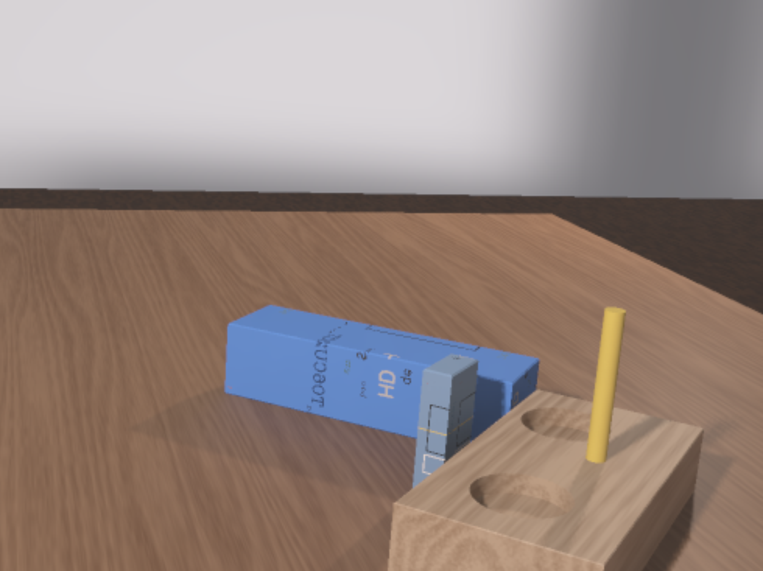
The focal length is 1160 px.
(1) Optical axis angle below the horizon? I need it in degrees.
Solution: 15
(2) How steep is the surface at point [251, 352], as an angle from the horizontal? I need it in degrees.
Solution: 90
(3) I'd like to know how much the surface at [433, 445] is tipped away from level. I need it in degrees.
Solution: 90
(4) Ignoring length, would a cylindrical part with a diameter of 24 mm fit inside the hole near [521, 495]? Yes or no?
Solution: yes
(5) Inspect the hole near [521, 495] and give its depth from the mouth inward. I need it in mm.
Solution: 9
